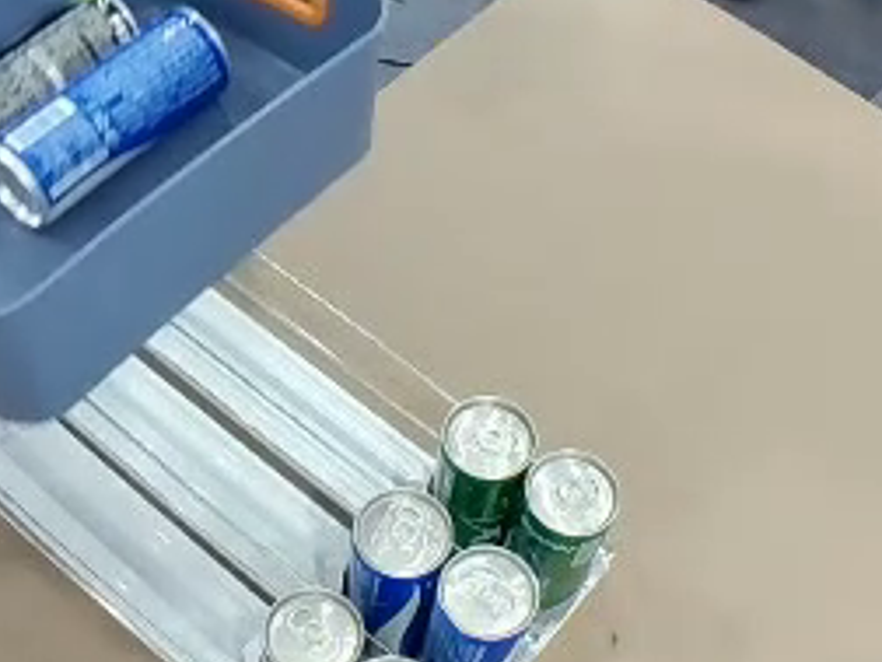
Operator: If the green can at pixel <568, 485> were exchanged with the blue can at pixel <166, 78>, would the green can at pixel <568, 485> have to travel rightward in the camera's view?
Robot: No.
Operator: Sweeping a vertical line from the image's left edge toward its right, would it reach the dark can at pixel <33, 71> before the green can at pixel <568, 485>?
Robot: Yes.
Operator: If a scanner moves across this frame right to left, which of the dark can at pixel <33, 71> or the blue can at pixel <166, 78> gets scanned earlier?
Robot: The blue can.
Operator: If y coordinates were measured upward from the bottom edge of the photo, which of the blue can at pixel <166, 78> or the green can at pixel <568, 485> would have the smaller y?
Robot: The green can.
